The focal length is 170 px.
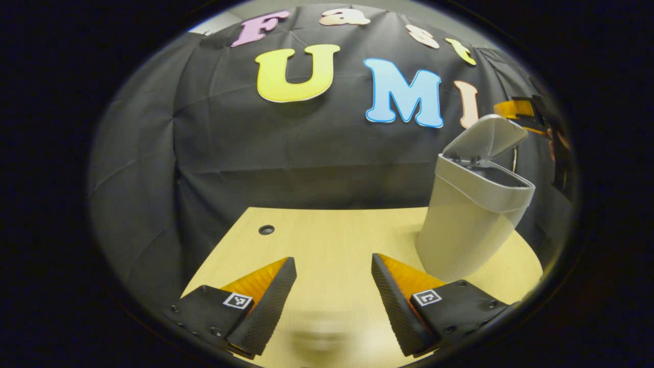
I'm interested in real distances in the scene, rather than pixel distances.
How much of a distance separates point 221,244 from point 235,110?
0.579 meters

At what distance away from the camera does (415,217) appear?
0.568m

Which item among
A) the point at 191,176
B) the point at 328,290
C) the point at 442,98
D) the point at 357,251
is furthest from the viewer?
the point at 191,176

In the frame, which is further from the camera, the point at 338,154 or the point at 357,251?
the point at 338,154

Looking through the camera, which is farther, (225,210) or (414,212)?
(225,210)

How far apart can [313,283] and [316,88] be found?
2.295ft

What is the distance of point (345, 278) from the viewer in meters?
0.338

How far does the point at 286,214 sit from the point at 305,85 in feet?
1.876

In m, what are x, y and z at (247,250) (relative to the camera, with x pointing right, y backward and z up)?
(-0.243, -0.415, -0.213)

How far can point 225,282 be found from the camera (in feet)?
0.926

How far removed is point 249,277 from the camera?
0.304ft

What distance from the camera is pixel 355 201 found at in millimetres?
688

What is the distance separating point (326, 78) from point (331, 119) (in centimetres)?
19.2

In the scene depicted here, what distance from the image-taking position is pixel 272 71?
463 mm

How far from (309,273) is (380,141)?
56.0cm

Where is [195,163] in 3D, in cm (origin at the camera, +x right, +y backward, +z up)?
(-65.7, -60.7, 13.7)

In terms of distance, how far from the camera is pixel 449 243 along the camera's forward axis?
25.3 cm

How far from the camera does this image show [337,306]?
256 mm

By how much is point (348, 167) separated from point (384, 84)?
41.8cm

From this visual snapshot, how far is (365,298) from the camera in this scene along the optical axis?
273mm

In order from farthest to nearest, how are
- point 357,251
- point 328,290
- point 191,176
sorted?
point 191,176
point 357,251
point 328,290

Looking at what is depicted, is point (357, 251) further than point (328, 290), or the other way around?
point (357, 251)

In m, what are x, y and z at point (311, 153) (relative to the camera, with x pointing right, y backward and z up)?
(-0.062, -0.605, 0.146)
